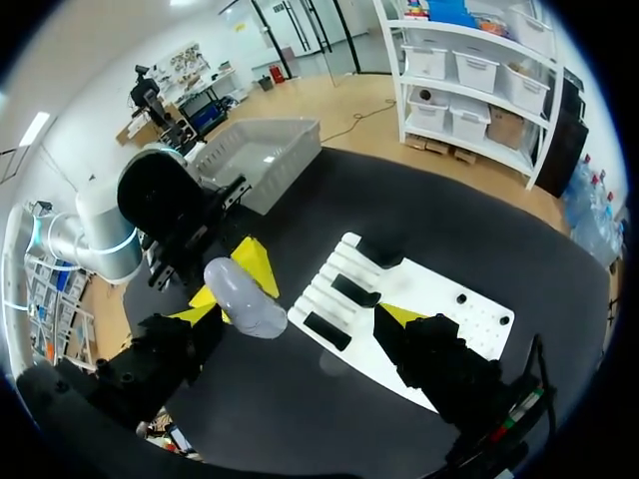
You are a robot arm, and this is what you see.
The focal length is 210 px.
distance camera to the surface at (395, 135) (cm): 157.1
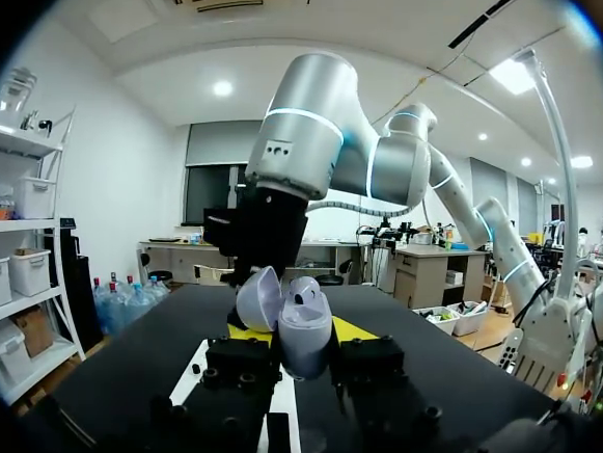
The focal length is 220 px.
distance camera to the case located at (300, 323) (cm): 8.9
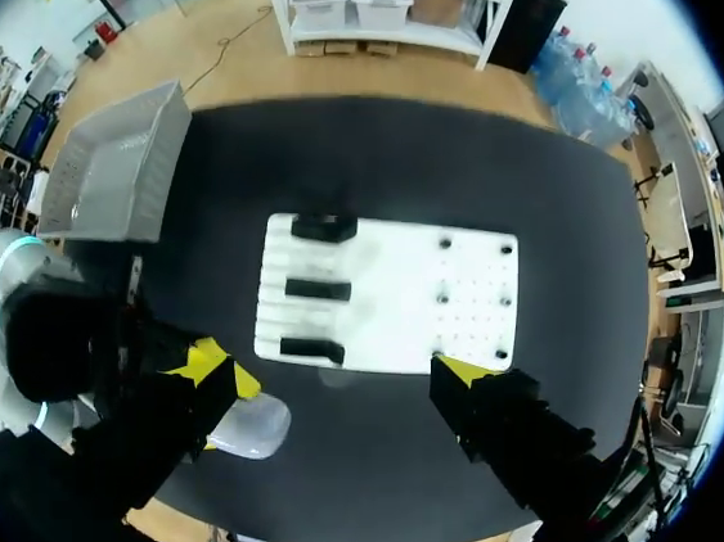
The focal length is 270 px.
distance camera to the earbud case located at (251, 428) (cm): 10.2
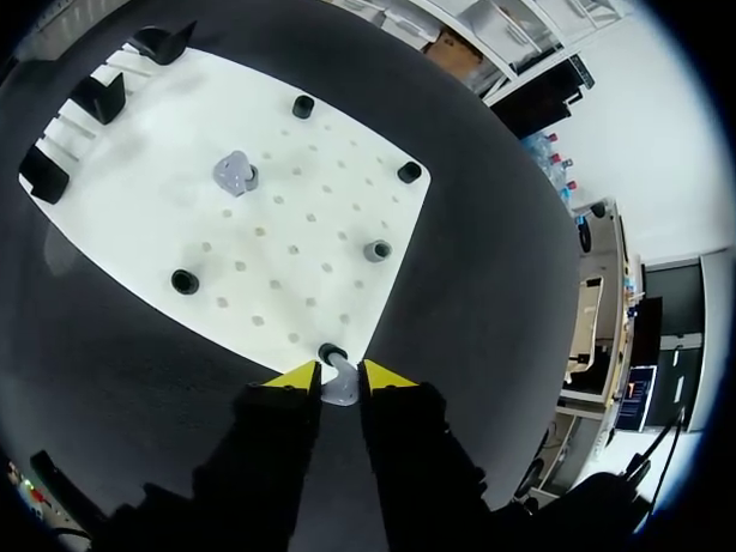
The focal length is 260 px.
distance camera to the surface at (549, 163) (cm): 115.0
